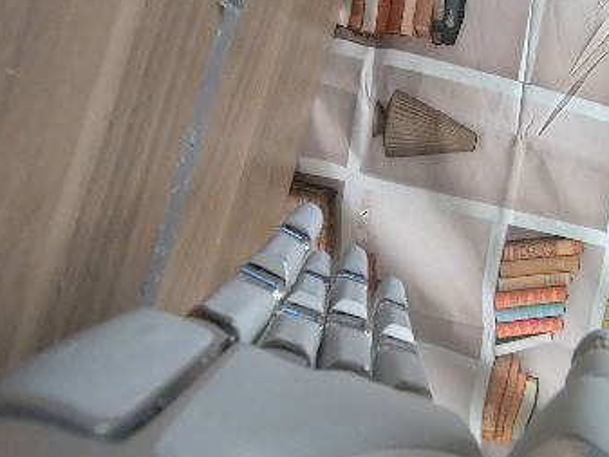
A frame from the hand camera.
<question>In this picture, how far from the camera is point (150, 288)? Use centimetres.</question>
<answer>26.2cm</answer>
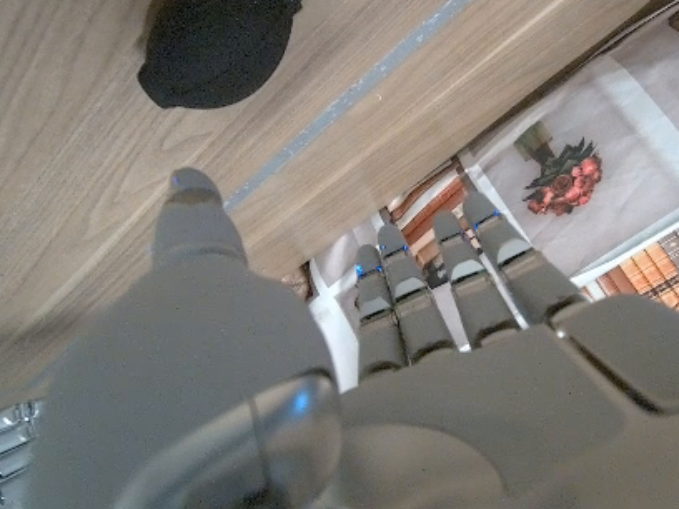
<question>In this picture, how far from the camera is point (381, 115)? Use centimetres.</question>
<answer>37.8cm</answer>
